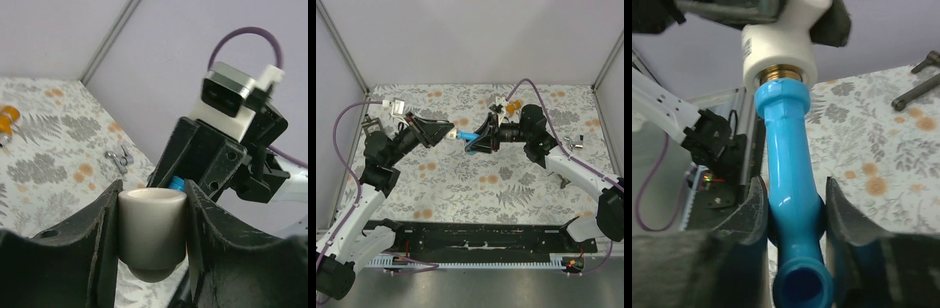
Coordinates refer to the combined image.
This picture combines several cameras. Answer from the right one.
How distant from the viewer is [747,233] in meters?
0.07

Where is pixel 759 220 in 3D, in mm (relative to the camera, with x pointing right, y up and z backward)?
(-9, -23, -87)

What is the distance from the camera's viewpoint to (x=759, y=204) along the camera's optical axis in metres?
0.10

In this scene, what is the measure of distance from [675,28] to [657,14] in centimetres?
46.7

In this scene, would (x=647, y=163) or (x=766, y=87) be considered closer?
(x=766, y=87)

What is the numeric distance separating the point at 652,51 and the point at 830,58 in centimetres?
48.8

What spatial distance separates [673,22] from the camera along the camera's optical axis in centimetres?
27.0

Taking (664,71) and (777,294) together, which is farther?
(664,71)

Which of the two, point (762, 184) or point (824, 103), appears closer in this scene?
point (762, 184)

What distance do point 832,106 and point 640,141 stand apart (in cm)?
56.3

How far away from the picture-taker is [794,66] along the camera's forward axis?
116 millimetres

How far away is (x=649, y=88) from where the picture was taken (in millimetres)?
433

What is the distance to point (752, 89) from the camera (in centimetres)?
12.8

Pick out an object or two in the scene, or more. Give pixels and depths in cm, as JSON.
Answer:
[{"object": "dark metal lever", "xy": [934, 80], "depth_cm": 54.1}, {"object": "blue faucet", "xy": [789, 173], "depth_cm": 10.6}]

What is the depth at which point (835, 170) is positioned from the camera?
495 millimetres

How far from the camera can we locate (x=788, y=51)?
0.11 metres

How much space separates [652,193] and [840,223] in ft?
2.04

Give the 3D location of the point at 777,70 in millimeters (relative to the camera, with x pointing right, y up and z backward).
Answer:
(-4, 39, -117)
